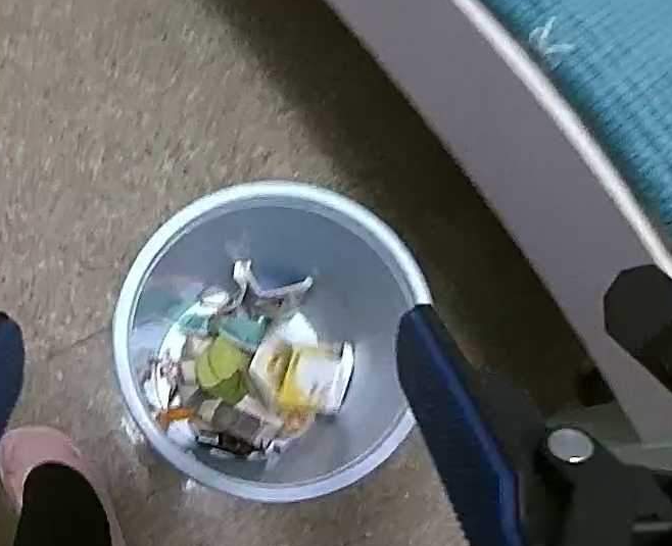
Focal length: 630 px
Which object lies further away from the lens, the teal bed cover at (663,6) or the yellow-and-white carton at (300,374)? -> The yellow-and-white carton is the farther one.
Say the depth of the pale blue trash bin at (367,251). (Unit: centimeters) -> Looks like 53.4 cm.
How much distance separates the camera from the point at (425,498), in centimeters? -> I'd say 73.6 cm.
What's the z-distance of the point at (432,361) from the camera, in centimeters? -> 11.1 cm.
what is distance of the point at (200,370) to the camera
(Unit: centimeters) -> Close to 64.0 cm.
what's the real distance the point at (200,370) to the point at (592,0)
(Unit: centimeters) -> Roughly 50.4 cm.
